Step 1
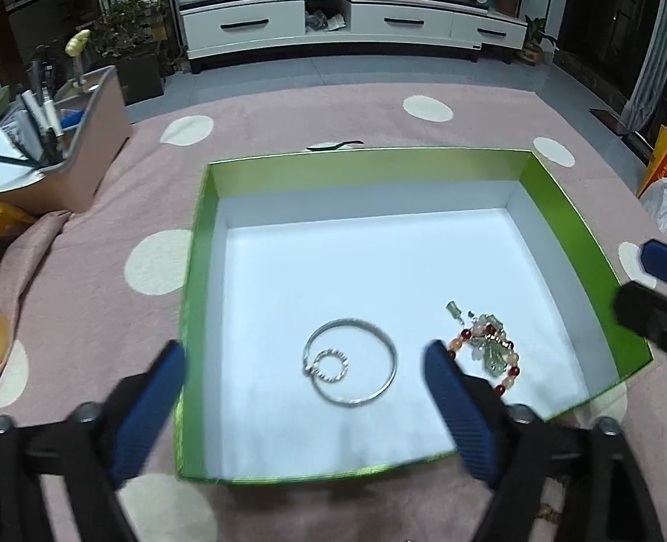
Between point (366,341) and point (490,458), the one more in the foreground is point (490,458).
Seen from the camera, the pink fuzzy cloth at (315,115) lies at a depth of 39.5 centimetres.
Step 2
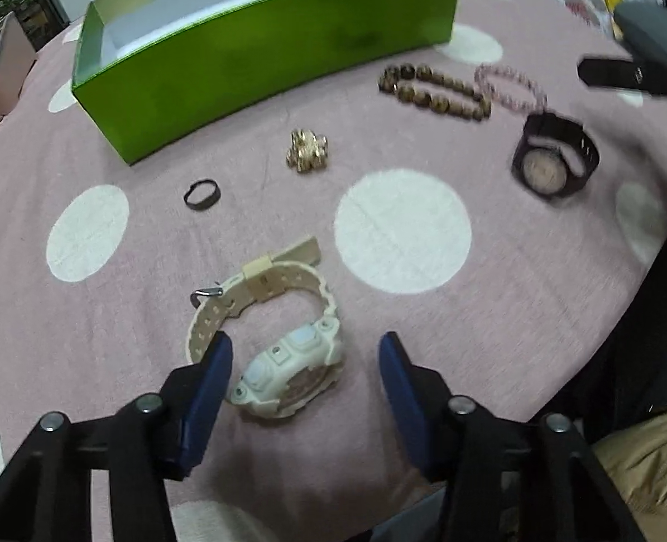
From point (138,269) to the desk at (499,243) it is 19.3 centimetres.
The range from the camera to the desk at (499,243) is 16.4 centimetres.
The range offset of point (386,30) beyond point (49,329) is 4.5 centimetres.
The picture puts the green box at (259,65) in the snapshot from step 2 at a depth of 17.9 centimetres.
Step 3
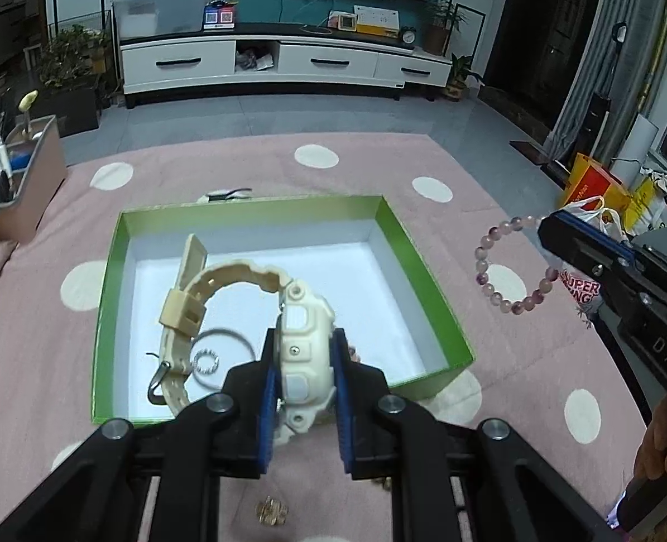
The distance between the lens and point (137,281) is 31.2 centimetres.
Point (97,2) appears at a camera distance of 107.1 centimetres.
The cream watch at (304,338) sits 9.5 centimetres from the camera.
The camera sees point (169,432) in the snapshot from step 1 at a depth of 18.6 centimetres.
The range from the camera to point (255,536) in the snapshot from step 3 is 19.2 centimetres.
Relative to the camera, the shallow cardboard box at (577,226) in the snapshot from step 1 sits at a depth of 21.4 centimetres.
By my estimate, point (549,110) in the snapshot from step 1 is 47.2 centimetres from the camera.
